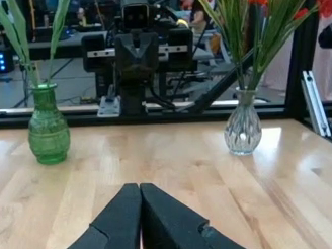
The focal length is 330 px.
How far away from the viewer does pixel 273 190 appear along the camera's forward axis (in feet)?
1.569

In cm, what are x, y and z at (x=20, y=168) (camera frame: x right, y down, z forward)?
(-24.6, 7.4, 52.2)

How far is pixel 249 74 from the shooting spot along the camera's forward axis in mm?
573

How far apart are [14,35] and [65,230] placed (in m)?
0.298

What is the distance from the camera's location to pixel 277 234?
384 millimetres

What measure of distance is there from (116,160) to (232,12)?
0.298 meters

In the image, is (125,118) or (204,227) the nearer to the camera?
(204,227)

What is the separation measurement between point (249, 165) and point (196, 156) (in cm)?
8.7

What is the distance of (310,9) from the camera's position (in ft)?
1.691

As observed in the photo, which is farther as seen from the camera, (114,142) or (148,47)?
(114,142)

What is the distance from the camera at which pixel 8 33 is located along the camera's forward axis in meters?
0.470

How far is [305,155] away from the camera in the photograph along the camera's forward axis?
598 mm

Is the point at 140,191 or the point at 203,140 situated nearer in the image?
the point at 140,191

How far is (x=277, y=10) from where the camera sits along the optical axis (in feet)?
1.630

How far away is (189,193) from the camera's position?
46.4 centimetres

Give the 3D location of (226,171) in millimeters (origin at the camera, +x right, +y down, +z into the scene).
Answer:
(92, 75, 534)

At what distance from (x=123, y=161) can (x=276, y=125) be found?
0.361m
